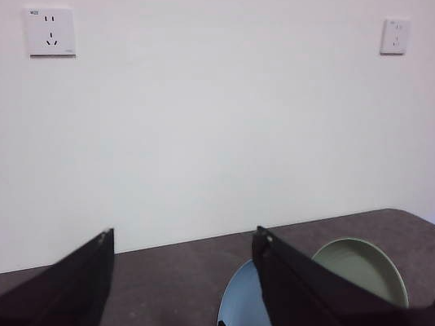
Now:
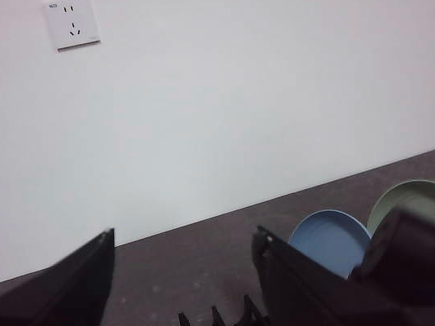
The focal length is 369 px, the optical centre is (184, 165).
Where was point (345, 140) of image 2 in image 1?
[294, 190]
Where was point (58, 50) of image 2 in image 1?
[31, 56]
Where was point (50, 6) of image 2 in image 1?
[31, 12]
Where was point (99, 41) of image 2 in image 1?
[75, 56]
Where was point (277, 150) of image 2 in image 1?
[230, 189]
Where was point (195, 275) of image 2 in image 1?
[132, 304]
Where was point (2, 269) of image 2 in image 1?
out of view
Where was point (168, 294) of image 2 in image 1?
[101, 321]
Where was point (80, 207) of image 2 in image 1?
[23, 218]
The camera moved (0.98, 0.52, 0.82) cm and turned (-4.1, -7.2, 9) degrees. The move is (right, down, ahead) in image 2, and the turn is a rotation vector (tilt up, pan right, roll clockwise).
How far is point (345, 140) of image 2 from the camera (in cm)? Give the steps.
Match in image 1: (294, 190)
Lens distortion: small
Corrected for the turn = (294, 190) rotated by (4.1, 7.2, -9) degrees = (347, 142)
Shift in x = 347 - 345 = 2 px, too small to triangulate
Depth by eye ≈ 96.2 cm
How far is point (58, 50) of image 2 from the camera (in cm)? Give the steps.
Match in image 1: (31, 56)
Lens distortion: small
Corrected for the turn = (31, 56) rotated by (4.1, 7.2, -9) degrees = (64, 54)
Shift in x = 64 - 58 = 6 px, too small to triangulate
Depth by eye ≈ 73.3 cm
